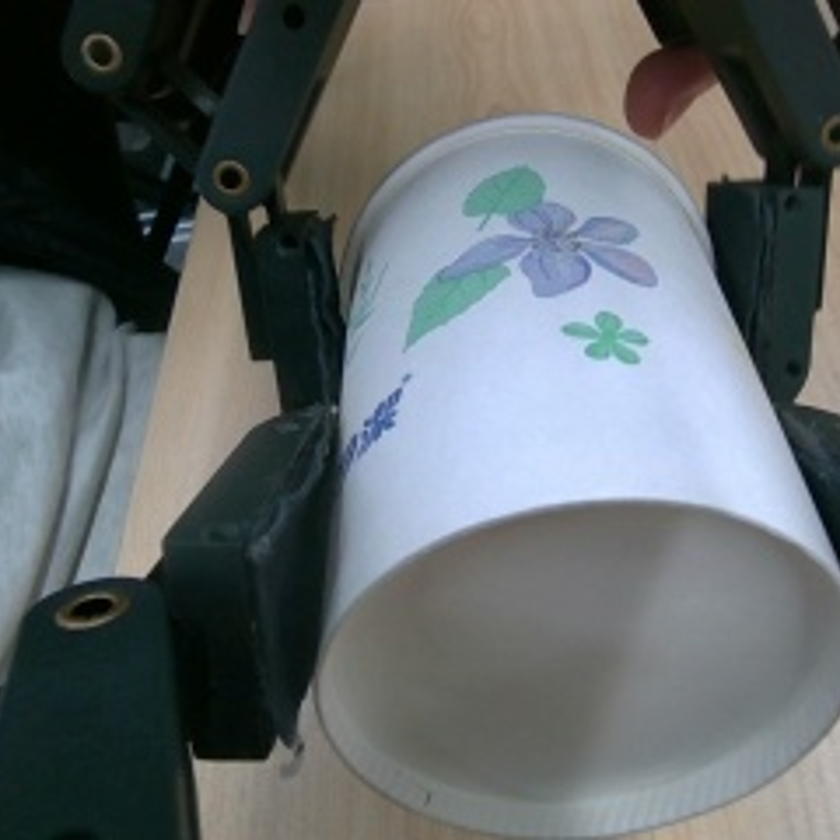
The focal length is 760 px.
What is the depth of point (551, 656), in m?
0.073
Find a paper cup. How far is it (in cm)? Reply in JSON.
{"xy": [593, 649], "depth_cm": 7.2}
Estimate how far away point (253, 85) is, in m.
0.106
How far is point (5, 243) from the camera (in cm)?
29.0
